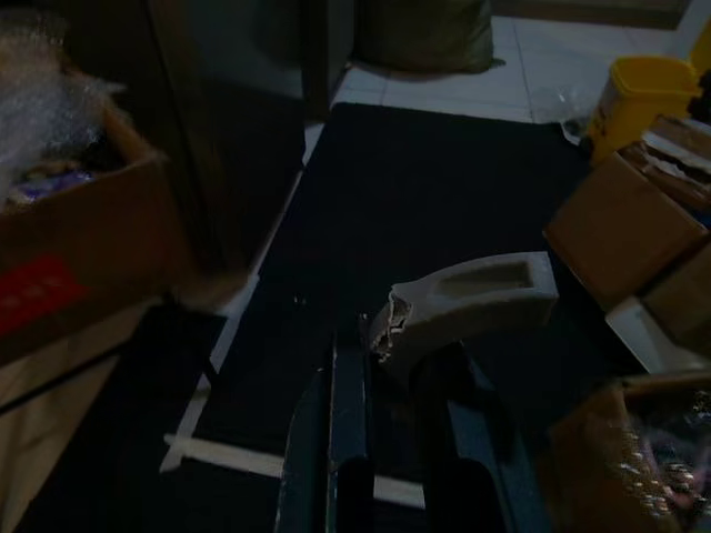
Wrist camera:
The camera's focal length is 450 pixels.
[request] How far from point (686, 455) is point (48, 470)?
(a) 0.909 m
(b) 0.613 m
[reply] (a) 0.909 m
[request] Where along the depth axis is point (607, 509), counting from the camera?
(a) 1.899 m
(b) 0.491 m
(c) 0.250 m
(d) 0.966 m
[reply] (b) 0.491 m
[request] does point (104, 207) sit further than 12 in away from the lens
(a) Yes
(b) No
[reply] (a) Yes
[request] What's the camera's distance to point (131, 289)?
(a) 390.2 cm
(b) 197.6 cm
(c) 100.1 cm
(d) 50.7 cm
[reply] (d) 50.7 cm
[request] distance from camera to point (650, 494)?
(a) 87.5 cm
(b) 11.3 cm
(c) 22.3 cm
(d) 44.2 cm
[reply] (d) 44.2 cm
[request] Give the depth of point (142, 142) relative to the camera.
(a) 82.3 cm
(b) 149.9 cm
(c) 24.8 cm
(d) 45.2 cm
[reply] (d) 45.2 cm
